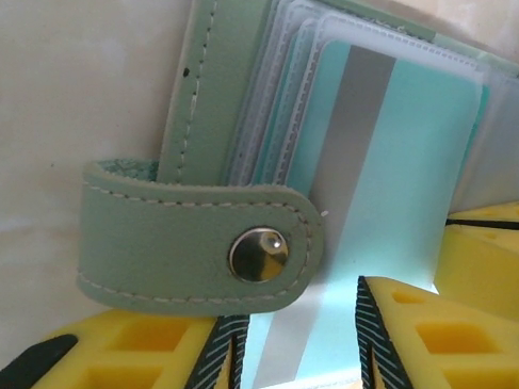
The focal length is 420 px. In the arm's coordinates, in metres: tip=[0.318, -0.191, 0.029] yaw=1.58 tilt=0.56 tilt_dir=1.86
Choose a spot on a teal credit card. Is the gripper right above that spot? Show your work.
Teal credit card: at (386, 128)
Spot straight below the gripper: (293, 284)
Offset right in the picture ≈ 0.023 m
Offset up in the picture ≈ 0.035 m
Picture right, in the arm's axes = (cos(yaw), sin(yaw)) = (cos(1.58), sin(1.58)) = (-0.009, 1.000)
Picture up, in the arm's axes = (-sin(yaw), cos(yaw)) = (-1.000, -0.009)
Move = offset right × picture right + offset up × picture up = 0.023 × (-0.009, 1.000) + 0.035 × (-1.000, -0.009) = (-0.035, 0.023) m
New position = tip + move = (0.318, -0.191) + (-0.035, 0.023) = (0.283, -0.168) m
Distance to move = √((-0.035)² + 0.023²) = 0.042 m
Lined up (within 0.02 m)? 0.042 ≥ 0.02, so no
